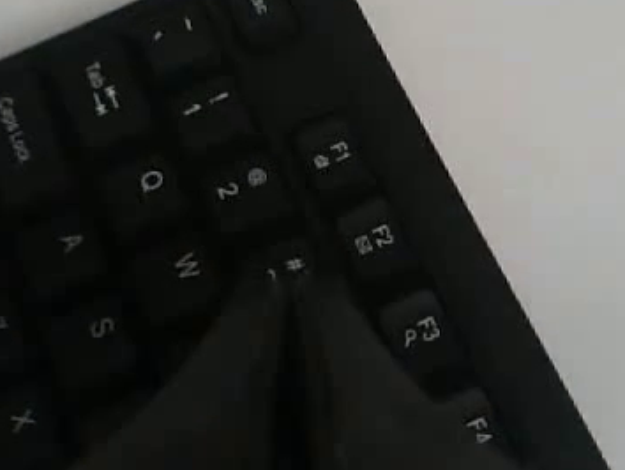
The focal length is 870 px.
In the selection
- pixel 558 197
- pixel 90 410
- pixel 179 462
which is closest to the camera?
pixel 179 462

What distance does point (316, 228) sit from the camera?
0.563ft

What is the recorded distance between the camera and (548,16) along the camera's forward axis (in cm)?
19.5

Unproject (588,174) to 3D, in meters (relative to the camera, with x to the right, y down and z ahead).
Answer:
(0.059, -0.013, 0.188)

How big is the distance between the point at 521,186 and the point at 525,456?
5.6 cm

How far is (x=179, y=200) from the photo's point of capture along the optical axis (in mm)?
173

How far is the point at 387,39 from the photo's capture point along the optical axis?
19.5cm

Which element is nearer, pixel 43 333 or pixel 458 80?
pixel 43 333

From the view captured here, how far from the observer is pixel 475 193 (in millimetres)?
187

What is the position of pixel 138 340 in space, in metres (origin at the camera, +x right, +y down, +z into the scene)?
(-0.033, 0.020, 0.167)

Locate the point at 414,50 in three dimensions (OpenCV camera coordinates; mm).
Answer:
(23, -42, 194)

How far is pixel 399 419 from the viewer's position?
0.08m

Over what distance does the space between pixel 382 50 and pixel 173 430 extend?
0.12 m

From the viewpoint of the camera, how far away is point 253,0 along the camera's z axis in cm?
18.4

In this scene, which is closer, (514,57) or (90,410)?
(90,410)

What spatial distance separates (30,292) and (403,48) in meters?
0.10

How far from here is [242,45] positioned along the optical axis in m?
0.18

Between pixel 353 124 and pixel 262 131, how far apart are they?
0.062ft

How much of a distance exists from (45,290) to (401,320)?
0.07 metres

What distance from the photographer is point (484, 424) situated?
161mm

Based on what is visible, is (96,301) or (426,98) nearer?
(96,301)

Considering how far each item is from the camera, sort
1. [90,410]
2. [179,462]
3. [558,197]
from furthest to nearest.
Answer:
[558,197] → [90,410] → [179,462]
